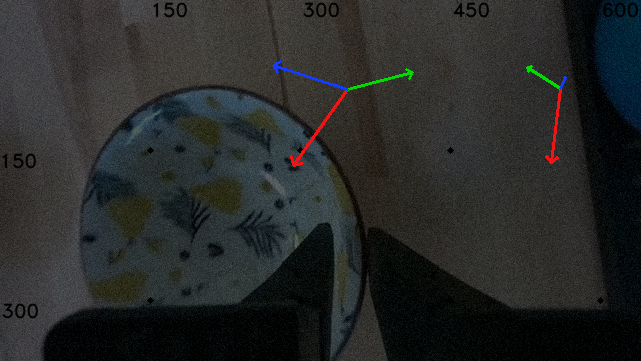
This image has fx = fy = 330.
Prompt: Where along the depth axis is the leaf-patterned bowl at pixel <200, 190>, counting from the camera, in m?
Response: 0.154 meters

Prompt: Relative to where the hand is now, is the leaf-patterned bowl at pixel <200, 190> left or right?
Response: Left

